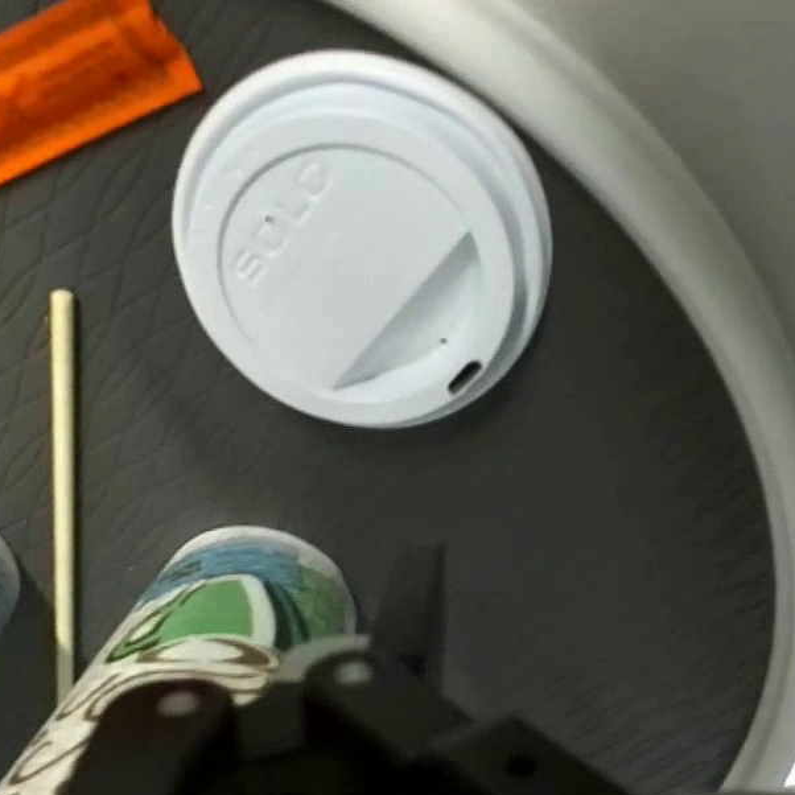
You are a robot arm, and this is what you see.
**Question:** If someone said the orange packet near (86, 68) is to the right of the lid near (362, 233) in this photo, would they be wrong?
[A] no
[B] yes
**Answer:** B

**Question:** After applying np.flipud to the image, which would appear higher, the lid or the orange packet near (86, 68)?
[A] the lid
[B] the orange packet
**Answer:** A

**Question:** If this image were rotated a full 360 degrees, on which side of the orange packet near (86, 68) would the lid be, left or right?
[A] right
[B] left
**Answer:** A

